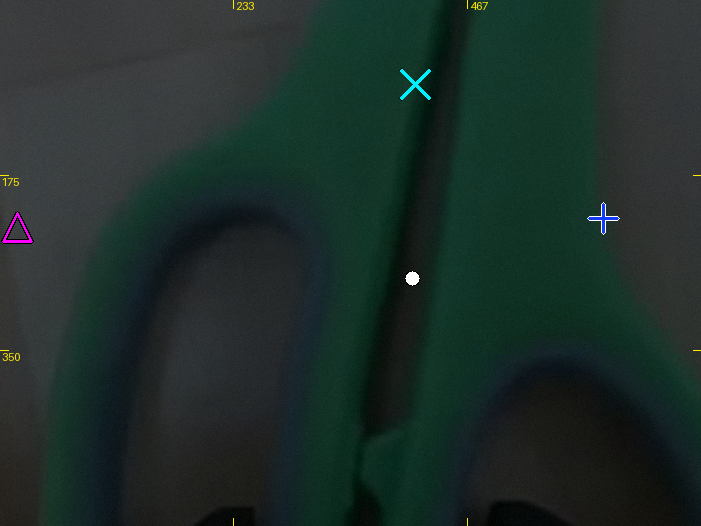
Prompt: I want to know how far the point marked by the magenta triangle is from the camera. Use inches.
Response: 4.5 inches

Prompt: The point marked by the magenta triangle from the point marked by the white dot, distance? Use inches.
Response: 1.7 inches

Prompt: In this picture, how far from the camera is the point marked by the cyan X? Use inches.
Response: 4.2 inches

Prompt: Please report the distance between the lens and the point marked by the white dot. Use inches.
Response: 4.4 inches

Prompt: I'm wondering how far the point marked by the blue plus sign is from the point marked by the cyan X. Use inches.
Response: 1.0 inches

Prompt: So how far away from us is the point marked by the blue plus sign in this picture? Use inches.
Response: 4.4 inches

